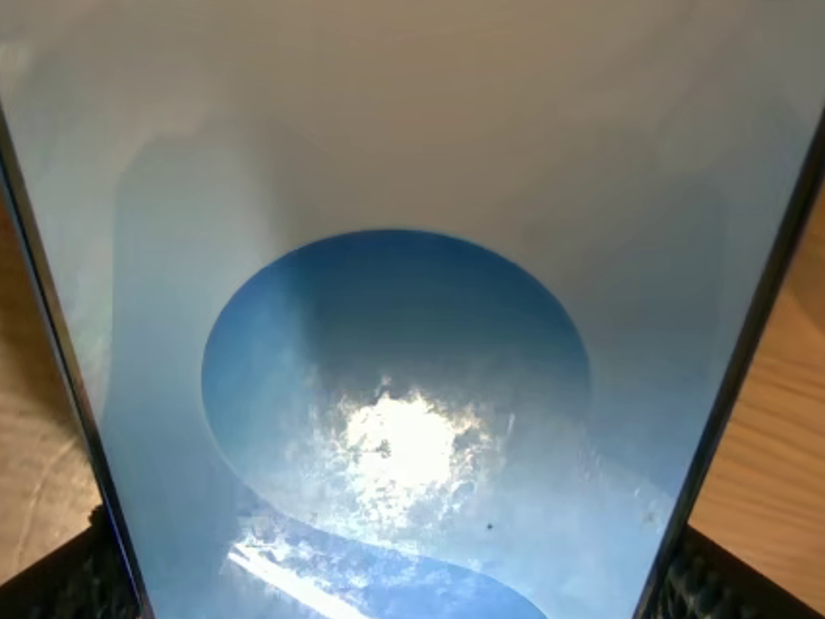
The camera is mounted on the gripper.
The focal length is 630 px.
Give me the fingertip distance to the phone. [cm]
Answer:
5.5
